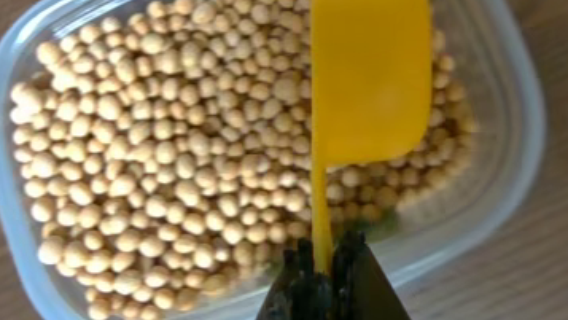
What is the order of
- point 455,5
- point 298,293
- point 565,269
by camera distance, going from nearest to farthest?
point 298,293
point 455,5
point 565,269

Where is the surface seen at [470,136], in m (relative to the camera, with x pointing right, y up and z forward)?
(0.056, 0.007, 0.153)

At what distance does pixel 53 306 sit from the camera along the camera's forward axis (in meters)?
0.157

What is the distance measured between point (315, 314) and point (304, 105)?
0.099m

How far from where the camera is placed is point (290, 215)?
0.552 feet

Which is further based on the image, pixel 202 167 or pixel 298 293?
pixel 202 167

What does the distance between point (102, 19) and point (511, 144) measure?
0.131 meters

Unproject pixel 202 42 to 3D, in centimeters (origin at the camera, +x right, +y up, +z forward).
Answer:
(-2.6, 3.8, 16.7)

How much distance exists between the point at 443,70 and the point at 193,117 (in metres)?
0.080

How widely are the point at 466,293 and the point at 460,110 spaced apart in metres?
0.086

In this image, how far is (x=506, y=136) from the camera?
141 mm

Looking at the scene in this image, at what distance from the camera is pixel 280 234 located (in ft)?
0.542

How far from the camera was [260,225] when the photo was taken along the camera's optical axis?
167 millimetres

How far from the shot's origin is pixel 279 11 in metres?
0.167

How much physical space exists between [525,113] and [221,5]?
100 millimetres

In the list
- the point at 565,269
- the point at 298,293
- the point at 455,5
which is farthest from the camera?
the point at 565,269

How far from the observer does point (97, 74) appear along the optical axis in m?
0.165

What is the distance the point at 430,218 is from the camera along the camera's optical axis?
0.480ft

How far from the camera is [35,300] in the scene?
0.158 m

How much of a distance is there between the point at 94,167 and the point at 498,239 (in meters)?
0.152

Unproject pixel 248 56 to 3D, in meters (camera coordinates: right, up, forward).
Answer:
(-0.011, 0.034, 0.167)

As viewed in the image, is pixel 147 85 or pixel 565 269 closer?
pixel 147 85
